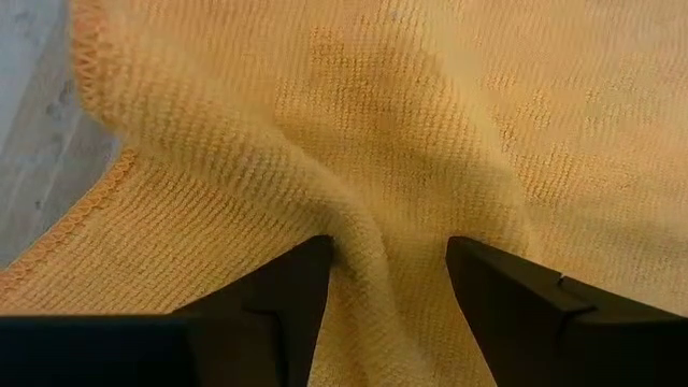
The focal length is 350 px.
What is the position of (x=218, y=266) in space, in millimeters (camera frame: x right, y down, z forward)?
(-37, 21, 102)

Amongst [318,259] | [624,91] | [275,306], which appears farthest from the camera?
[624,91]

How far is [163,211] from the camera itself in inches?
3.96

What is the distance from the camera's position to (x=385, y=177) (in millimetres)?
111

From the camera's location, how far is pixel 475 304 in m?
0.083

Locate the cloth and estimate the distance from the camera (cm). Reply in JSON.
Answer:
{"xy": [378, 249], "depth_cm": 10.8}

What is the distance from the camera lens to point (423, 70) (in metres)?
0.104

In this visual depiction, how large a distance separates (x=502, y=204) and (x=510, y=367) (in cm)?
5.4

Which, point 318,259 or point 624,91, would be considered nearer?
point 318,259

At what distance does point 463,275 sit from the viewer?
0.090m

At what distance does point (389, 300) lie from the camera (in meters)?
0.111

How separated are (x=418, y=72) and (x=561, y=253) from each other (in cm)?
7.9

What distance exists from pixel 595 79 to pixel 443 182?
0.230 feet

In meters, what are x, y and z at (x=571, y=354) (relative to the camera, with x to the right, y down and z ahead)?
(0.035, 0.025, 0.053)

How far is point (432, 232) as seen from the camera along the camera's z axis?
113 millimetres

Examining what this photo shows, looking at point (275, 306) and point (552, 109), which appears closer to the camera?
point (275, 306)

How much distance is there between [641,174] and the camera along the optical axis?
4.75 inches

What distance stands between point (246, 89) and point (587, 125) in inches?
4.54
